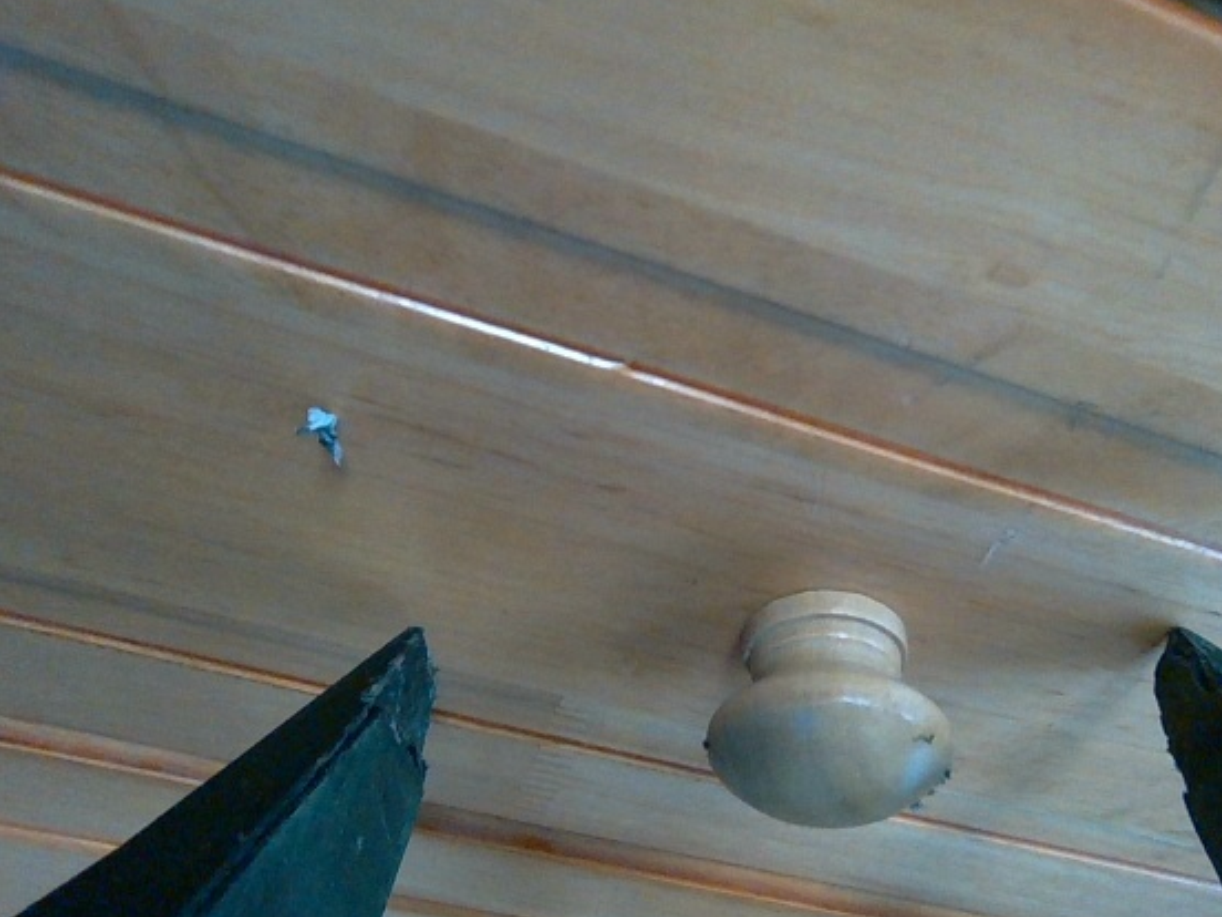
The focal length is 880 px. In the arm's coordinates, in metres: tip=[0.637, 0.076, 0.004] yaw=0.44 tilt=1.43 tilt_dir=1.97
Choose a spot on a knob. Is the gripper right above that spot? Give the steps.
Knob: pixel (829, 718)
Where the gripper would land: (777, 649)
Offset right in the image ≈ 0.002 m
Offset up in the image ≈ -0.013 m
Image right, in the arm's axes = (cos(yaw), sin(yaw)) = (cos(0.44), sin(0.44)) = (0.905, 0.426)
Image up, in the arm's axes = (-sin(yaw), cos(yaw)) = (-0.426, 0.905)
Move = offset right × image right + offset up × image up = 0.002 × (0.905, 0.426) + (-0.013) × (-0.426, 0.905) = (0.007, -0.011) m
Goal = tip + move = (0.637, 0.076) + (0.007, -0.011) = (0.644, 0.065) m
Length of the move = √(0.007² + (-0.011)²) = 0.013 m
Lined up (within 0.02 m)? 0.013 < 0.02, so yes
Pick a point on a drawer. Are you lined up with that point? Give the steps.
Drawer: pixel (665, 286)
Where the gripper would land: (777, 649)
Offset right in the image ≈ -0.025 m
Offset up in the image ≈ -0.001 m
Image right, in the arm's axes = (cos(yaw), sin(yaw)) = (cos(0.44), sin(0.44)) = (0.905, 0.426)
Image up, in the arm's axes = (-sin(yaw), cos(yaw)) = (-0.426, 0.905)
Move = offset right × image right + offset up × image up = -0.025 × (0.905, 0.426) + (-0.001) × (-0.426, 0.905) = (-0.022, -0.012) m
Goal = tip + move = (0.637, 0.076) + (-0.022, -0.012) = (0.615, 0.064) m
Length of the move = √((-0.022)² + (-0.012)²) = 0.025 m
Lined up (within 0.02 m)? 0.025 ≥ 0.02, so no
